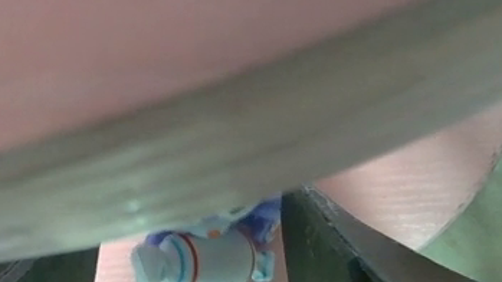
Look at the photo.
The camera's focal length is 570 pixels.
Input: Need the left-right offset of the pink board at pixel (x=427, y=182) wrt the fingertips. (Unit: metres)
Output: 0.073 metres right
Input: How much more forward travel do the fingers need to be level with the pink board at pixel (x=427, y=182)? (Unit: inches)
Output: 0.5 inches
